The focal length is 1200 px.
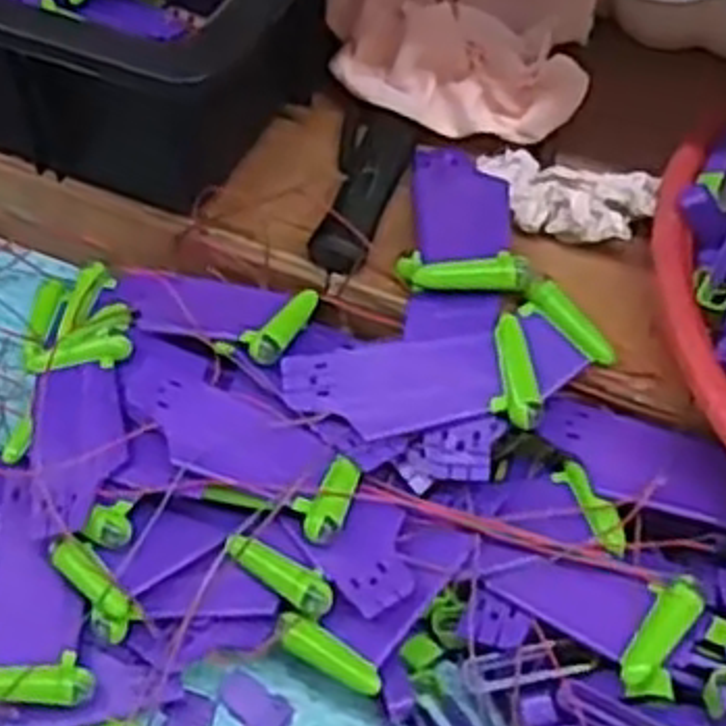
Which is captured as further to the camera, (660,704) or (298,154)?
(298,154)

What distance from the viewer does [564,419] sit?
45.4 centimetres

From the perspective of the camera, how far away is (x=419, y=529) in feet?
1.419

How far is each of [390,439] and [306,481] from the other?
1.35 inches

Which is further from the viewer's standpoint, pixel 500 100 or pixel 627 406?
pixel 500 100

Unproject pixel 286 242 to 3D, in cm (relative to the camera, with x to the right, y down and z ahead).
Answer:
(-3.1, -4.8, 47.7)

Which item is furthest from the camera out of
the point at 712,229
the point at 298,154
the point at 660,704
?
the point at 298,154

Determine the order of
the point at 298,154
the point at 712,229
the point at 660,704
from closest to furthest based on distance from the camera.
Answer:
the point at 660,704 < the point at 712,229 < the point at 298,154

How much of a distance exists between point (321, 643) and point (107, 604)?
74 mm

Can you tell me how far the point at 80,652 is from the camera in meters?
0.420

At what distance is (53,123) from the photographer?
0.451 m

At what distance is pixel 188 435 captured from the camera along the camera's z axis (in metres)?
0.428

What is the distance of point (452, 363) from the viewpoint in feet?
1.468

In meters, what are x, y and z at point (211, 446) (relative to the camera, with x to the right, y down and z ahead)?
(-0.055, 0.030, 0.427)

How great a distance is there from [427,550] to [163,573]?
93 millimetres

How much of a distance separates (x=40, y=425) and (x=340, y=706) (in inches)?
5.91

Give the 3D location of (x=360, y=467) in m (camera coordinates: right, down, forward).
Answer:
(-0.001, 0.037, 0.434)

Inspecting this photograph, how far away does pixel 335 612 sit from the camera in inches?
16.40

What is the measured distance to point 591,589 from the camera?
0.420m

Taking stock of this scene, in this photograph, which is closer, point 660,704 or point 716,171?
point 660,704

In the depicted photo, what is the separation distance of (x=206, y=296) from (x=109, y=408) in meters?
0.061

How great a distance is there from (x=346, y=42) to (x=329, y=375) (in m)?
0.156

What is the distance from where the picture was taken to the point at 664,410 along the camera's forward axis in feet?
1.464
